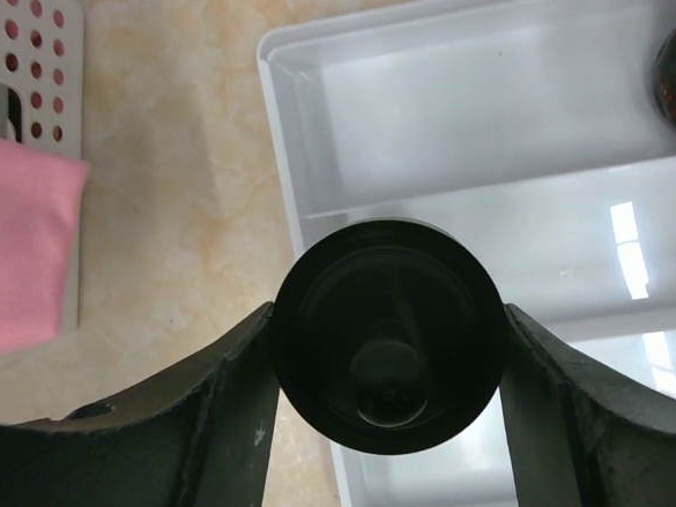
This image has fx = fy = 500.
(1) What's the camera depth reading for point (51, 255)? Roughly is fine.
Solution: 221 mm
(2) how much farther is point (222, 258) compared to point (463, 271)
Roughly is fine.
Solution: 173 mm
(3) Compared with point (660, 203), is point (140, 412) closer to the camera? Reply YES or NO.
Solution: YES
(4) which one closer to camera, point (101, 82) or point (543, 389)?
Solution: point (543, 389)
(5) Kindly provide the distance between point (140, 412) and point (543, 389). Roughly is fine.
Solution: 73 mm
(6) How far are point (660, 203) and point (101, 82) from each other? Roughly is fine.
Solution: 316 mm
